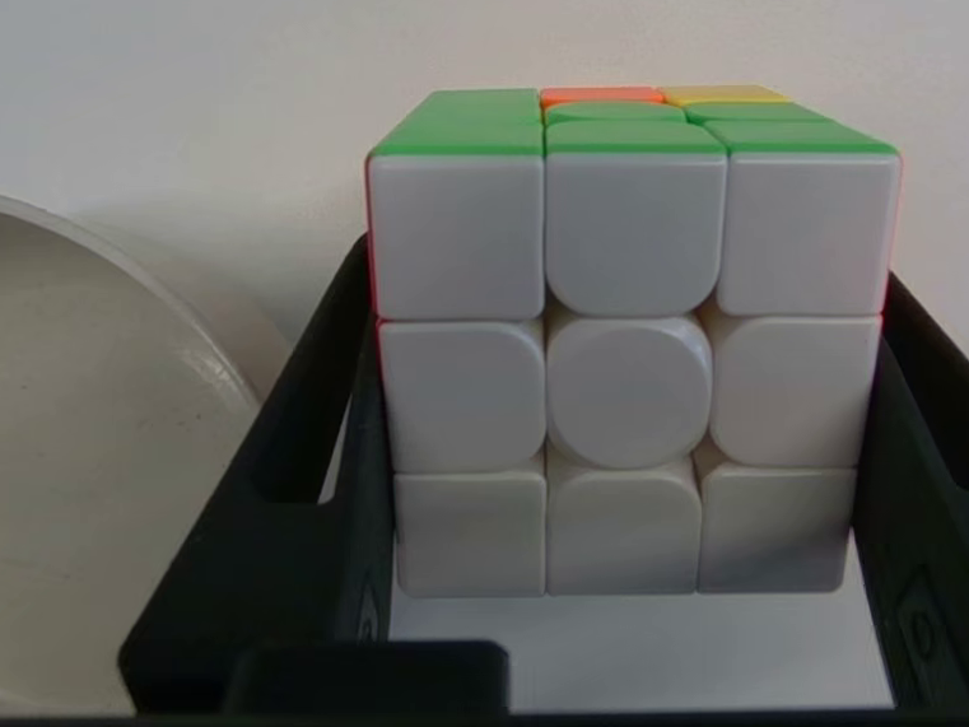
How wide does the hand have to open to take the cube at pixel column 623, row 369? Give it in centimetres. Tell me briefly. Somewhere near 2.0cm.
